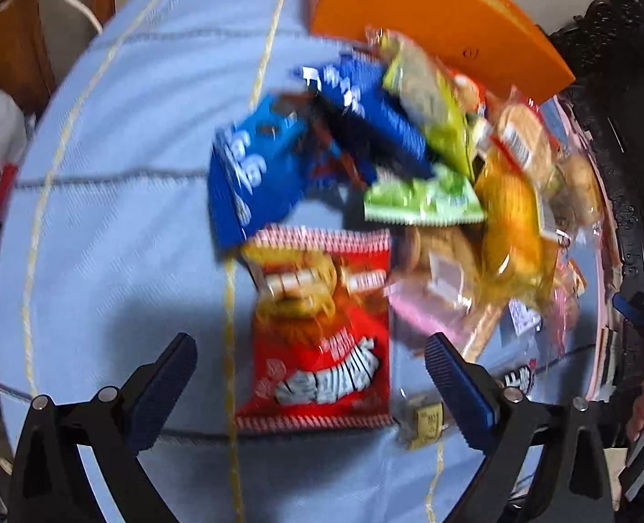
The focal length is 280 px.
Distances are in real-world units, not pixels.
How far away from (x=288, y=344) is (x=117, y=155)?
167 millimetres

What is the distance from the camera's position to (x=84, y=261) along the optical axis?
0.129 metres

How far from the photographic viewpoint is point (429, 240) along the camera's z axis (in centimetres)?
15.2

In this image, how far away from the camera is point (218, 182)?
0.141 meters

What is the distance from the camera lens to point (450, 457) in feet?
0.559

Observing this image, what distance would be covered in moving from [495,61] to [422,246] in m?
0.265

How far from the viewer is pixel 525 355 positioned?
8.15 inches

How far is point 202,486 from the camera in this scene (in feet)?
0.405

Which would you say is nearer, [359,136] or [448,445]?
[359,136]

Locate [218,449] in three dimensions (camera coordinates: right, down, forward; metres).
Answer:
(-0.061, 0.115, 0.133)

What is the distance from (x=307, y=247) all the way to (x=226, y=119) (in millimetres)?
111

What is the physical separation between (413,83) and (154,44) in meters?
0.228

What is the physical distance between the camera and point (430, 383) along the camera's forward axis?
6.84 inches

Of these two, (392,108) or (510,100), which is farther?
(510,100)

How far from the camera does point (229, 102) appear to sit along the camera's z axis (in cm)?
17.1

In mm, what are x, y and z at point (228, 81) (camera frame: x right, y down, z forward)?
(-70, -138, 173)

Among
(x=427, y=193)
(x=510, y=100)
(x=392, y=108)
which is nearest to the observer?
(x=392, y=108)

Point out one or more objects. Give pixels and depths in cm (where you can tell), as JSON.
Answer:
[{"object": "blue cloth", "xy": [123, 231], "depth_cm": 13.9}, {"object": "orange box", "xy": [431, 19]}, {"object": "red packet", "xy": [321, 336], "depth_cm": 13.0}]
